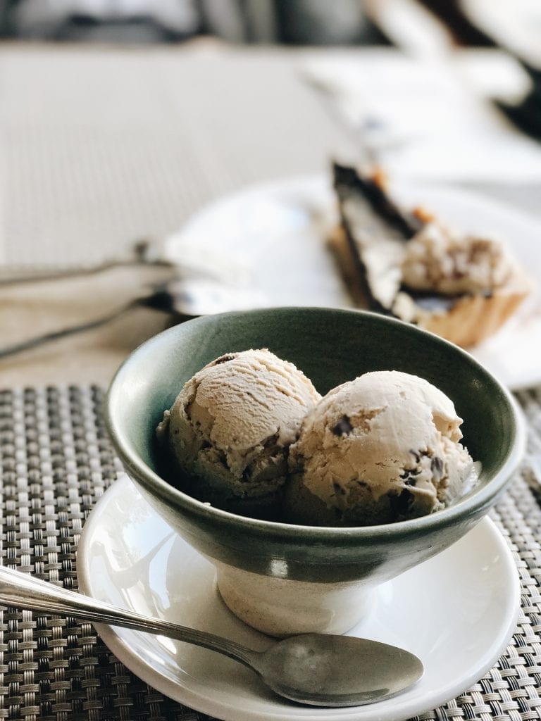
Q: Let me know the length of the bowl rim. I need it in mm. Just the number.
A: 109
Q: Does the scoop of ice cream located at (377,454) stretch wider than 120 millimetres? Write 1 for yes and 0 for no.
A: 0
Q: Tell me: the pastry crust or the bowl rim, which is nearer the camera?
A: bowl rim
